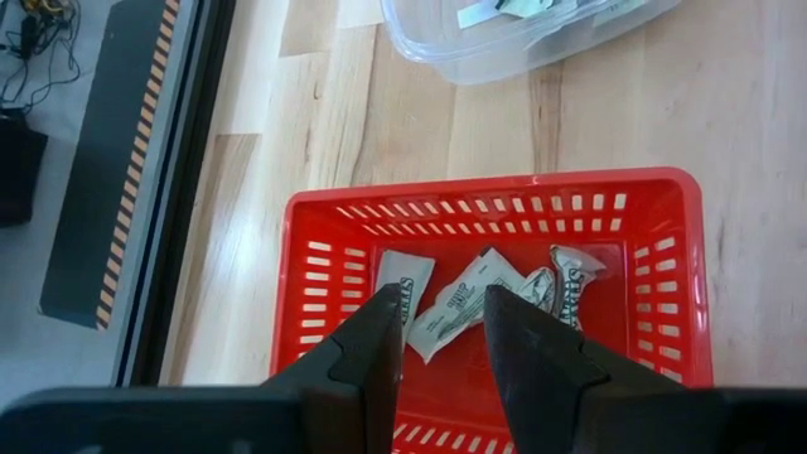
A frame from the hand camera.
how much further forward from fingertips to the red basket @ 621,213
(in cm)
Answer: about 4.6 cm
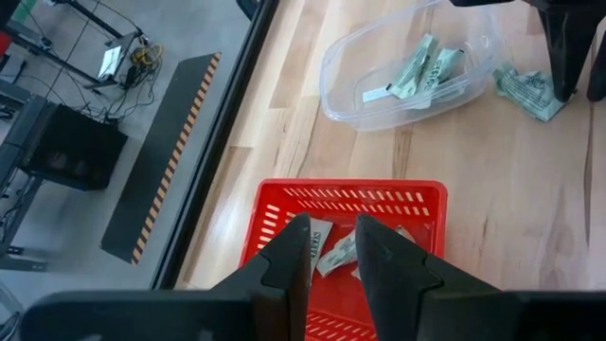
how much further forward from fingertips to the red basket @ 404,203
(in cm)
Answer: about 10.7 cm
